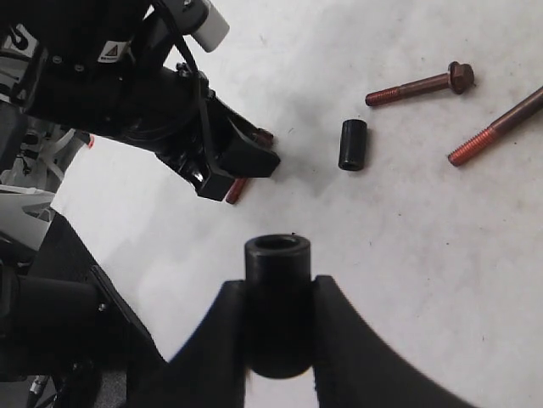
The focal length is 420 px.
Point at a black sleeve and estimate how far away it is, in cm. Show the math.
Location: (277, 316)
Edge pixels: (277, 234), (282, 379)
Span in pixels = √((282 - 277)² + (379 - 234)²) = 145 px
True span ≈ 3.7 cm
Distance = focal length · true span / span in pixels = 420 · 3.7 / 145 = 10.7 cm
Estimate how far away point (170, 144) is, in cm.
30.3
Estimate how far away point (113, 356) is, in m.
0.407
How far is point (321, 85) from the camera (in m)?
0.321
